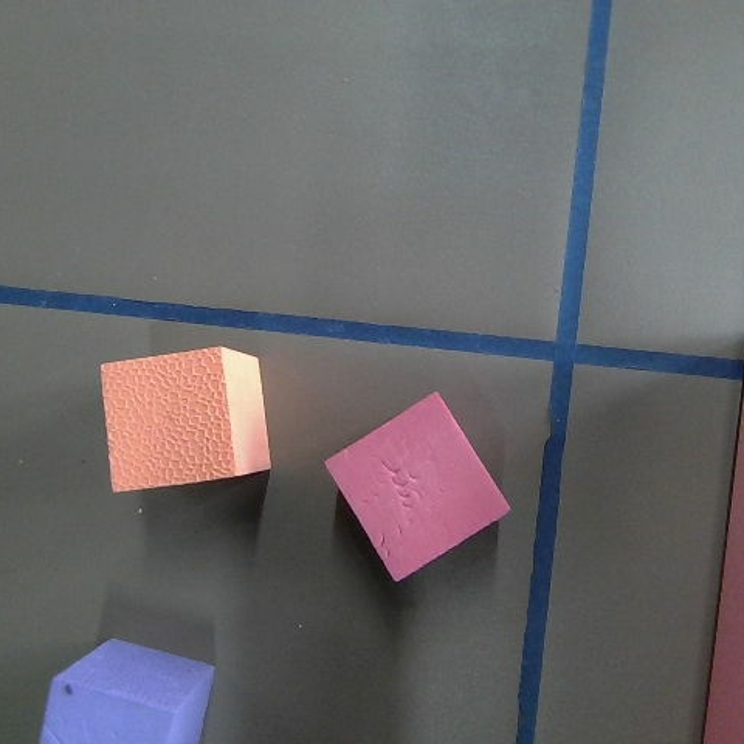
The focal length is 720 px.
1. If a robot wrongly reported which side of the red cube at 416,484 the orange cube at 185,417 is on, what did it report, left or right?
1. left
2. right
2
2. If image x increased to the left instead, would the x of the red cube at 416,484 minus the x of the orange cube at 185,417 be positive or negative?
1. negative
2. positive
1
